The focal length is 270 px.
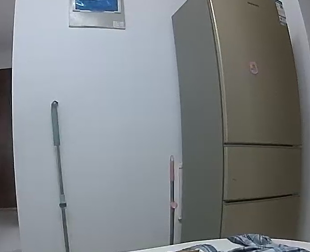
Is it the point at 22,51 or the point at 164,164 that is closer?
the point at 22,51

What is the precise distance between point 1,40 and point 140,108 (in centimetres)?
282.7

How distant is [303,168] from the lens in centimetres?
153.5

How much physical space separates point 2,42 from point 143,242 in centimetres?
335.2

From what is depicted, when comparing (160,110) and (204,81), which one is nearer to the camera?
(204,81)

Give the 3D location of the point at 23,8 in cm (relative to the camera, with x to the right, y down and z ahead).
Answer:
(-70.3, -73.0, 137.3)

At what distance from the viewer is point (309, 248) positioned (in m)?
0.539

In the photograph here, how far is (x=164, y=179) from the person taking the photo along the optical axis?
1.569m

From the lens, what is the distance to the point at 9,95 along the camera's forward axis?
361.0 cm

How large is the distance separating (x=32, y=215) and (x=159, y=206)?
723 mm

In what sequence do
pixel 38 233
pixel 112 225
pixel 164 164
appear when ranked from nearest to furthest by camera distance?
pixel 38 233 → pixel 112 225 → pixel 164 164

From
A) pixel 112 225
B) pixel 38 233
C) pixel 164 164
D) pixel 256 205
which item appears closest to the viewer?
pixel 256 205

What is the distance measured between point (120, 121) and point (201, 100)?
0.459 m

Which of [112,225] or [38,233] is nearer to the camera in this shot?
[38,233]

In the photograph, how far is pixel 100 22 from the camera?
4.977 feet

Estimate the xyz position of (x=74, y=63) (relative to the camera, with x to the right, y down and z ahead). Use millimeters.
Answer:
(-426, -361, 1452)

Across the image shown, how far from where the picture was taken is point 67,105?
141.9 centimetres

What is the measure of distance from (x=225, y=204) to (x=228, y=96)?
1.527 feet

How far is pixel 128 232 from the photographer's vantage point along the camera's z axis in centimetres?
146.8

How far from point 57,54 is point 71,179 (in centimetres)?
70.3

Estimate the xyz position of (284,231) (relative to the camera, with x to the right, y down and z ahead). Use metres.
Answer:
(0.716, 0.498, 1.270)

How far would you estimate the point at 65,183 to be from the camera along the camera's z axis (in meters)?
1.373

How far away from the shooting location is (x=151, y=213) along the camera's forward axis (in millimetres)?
1526
